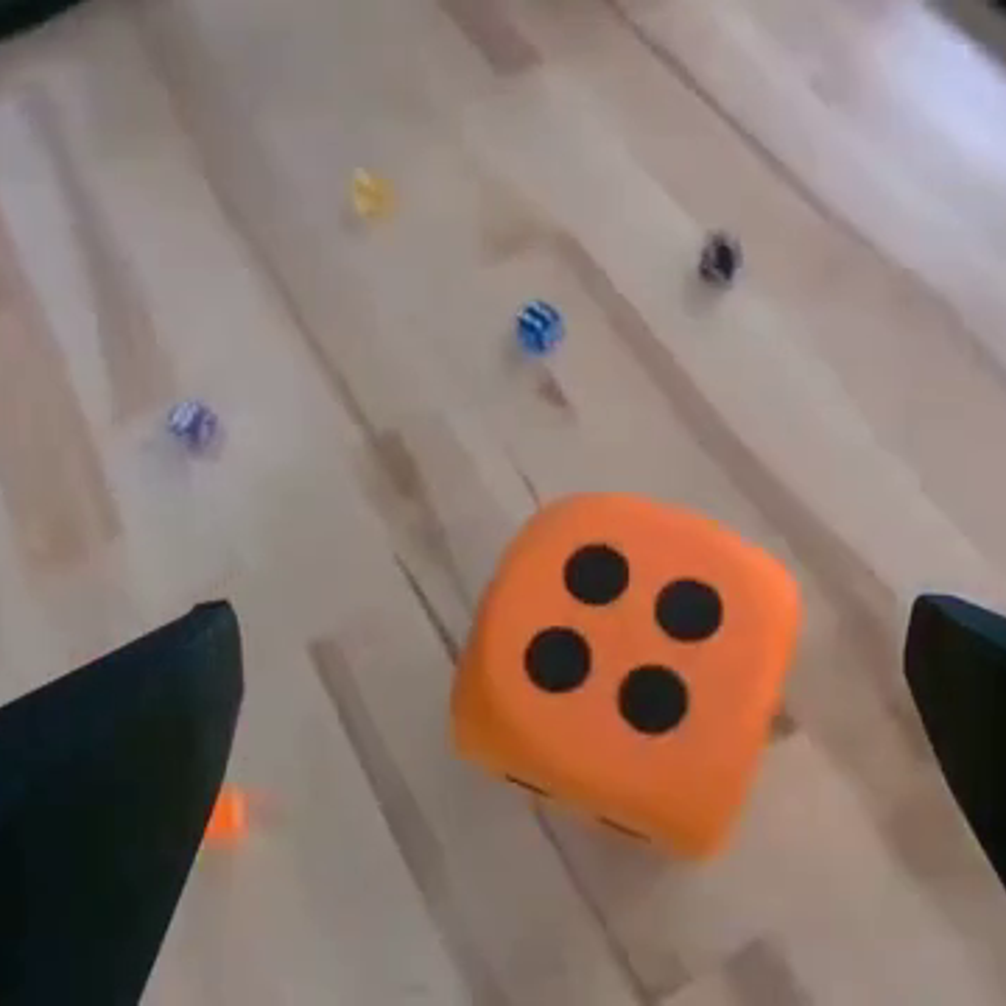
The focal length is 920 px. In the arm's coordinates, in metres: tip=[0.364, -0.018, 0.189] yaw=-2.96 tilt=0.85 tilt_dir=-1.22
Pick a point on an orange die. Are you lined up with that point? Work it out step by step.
Orange die: at (624, 658)
Going straight down, the gripper lands at: (650, 807)
Offset right in the image ≈ -0.004 m
Offset up in the image ≈ 0.035 m
Image right, in the arm's axes = (cos(yaw), sin(yaw)) = (cos(-2.96), sin(-2.96)) = (-0.984, -0.181)
Image up, in the arm's axes = (-sin(yaw), cos(yaw)) = (0.181, -0.984)
Move = offset right * image right + offset up * image up = -0.004 * (-0.984, -0.181) + 0.035 * (0.181, -0.984) = (0.010, -0.034) m
Target = tip + move = (0.364, -0.018) + (0.010, -0.034) = (0.374, -0.052) m
Distance to move = sqrt(0.010^2 + (-0.034)^2) = 0.035 m
Lined up (within 0.02 m)? 0.035 >= 0.02, so no
